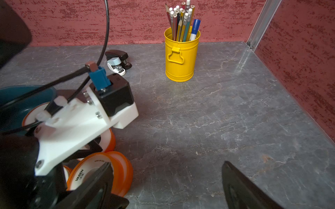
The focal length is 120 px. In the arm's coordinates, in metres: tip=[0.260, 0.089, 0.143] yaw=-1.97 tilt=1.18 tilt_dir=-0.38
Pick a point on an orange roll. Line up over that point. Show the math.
Orange roll: pixel (119, 171)
Going straight down, the gripper lands at: (170, 191)
Offset right in the image ~ -0.077 m
Offset up in the image ~ 0.020 m
Image right, in the arm's axes = (cos(yaw), sin(yaw)) = (cos(-1.97), sin(-1.97)) = (-0.389, -0.921)
Image up, in the arm's axes = (-sin(yaw), cos(yaw)) = (0.921, -0.389)
Move = offset right * image right + offset up * image up = -0.077 * (-0.389, -0.921) + 0.020 * (0.921, -0.389) = (0.048, 0.063) m
Goal = tip + move = (0.260, 0.089) + (0.048, 0.063) = (0.308, 0.152) m
Distance to move = sqrt(0.048**2 + 0.063**2) = 0.079 m
Already lined up (within 0.02 m)? 0.079 >= 0.02, so no
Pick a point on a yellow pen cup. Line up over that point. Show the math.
Yellow pen cup: pixel (181, 54)
Going straight down, the gripper lands at: (170, 191)
Offset right in the image ~ 0.035 m
Offset up in the image ~ 0.250 m
Image right, in the arm's axes = (cos(yaw), sin(yaw)) = (cos(-1.97), sin(-1.97)) = (-0.389, -0.921)
Image up, in the arm's axes = (-sin(yaw), cos(yaw)) = (0.921, -0.389)
Move = offset right * image right + offset up * image up = 0.035 * (-0.389, -0.921) + 0.250 * (0.921, -0.389) = (0.217, -0.129) m
Goal = tip + move = (0.260, 0.089) + (0.217, -0.129) = (0.477, -0.040) m
Distance to move = sqrt(0.217**2 + (-0.129)**2) = 0.252 m
Already lined up (within 0.02 m)? 0.252 >= 0.02, so no
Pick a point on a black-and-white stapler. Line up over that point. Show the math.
Black-and-white stapler: pixel (118, 61)
Going straight down, the gripper lands at: (170, 191)
Offset right in the image ~ -0.149 m
Offset up in the image ~ 0.295 m
Image right, in the arm's axes = (cos(yaw), sin(yaw)) = (cos(-1.97), sin(-1.97)) = (-0.389, -0.921)
Image up, in the arm's axes = (-sin(yaw), cos(yaw)) = (0.921, -0.389)
Move = offset right * image right + offset up * image up = -0.149 * (-0.389, -0.921) + 0.295 * (0.921, -0.389) = (0.330, 0.022) m
Goal = tip + move = (0.260, 0.089) + (0.330, 0.022) = (0.590, 0.111) m
Distance to move = sqrt(0.330**2 + 0.022**2) = 0.331 m
Already lined up (within 0.02 m)? 0.331 >= 0.02, so no
